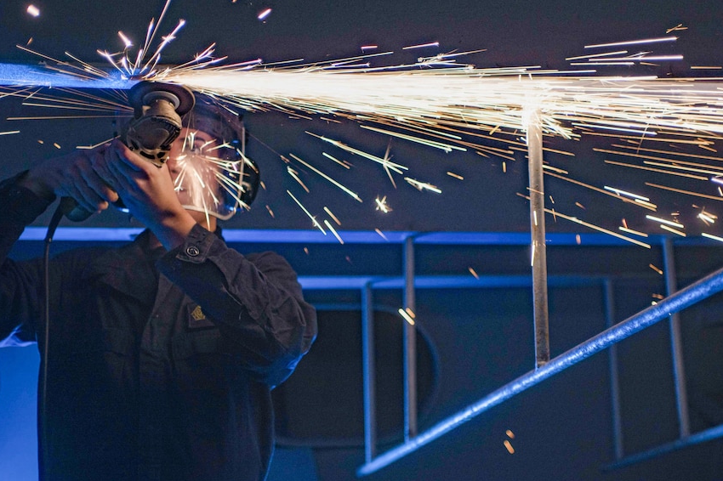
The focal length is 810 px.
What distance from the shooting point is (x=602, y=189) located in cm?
291

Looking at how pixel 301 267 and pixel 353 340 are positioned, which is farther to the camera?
pixel 353 340

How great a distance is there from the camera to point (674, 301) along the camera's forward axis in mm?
1180

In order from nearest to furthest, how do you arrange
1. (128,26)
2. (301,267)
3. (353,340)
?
(128,26), (301,267), (353,340)

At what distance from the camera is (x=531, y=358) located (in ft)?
12.7

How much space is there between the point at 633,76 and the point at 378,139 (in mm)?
1024

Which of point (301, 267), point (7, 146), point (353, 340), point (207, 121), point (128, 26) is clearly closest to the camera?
point (128, 26)

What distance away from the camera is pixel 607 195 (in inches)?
115

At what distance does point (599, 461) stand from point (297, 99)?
2363 millimetres

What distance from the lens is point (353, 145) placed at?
2.85 meters

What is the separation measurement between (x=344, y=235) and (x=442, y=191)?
39 centimetres

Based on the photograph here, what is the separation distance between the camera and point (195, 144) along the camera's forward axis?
84.0 inches

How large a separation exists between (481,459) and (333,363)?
2.77 feet

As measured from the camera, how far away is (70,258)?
7.47 ft

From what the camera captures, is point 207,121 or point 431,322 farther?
point 431,322

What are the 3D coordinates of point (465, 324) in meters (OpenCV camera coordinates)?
(0.50, 0.40, 3.86)

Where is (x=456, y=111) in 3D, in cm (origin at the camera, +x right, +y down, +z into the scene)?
(30, -41, 261)

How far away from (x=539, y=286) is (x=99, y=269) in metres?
1.19

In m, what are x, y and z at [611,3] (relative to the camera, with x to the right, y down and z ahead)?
(0.59, -0.56, 1.93)

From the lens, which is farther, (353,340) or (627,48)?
(353,340)

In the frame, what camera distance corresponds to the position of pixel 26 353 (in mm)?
3392

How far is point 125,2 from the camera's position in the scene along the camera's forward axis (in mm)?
1792

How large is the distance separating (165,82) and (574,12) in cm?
97
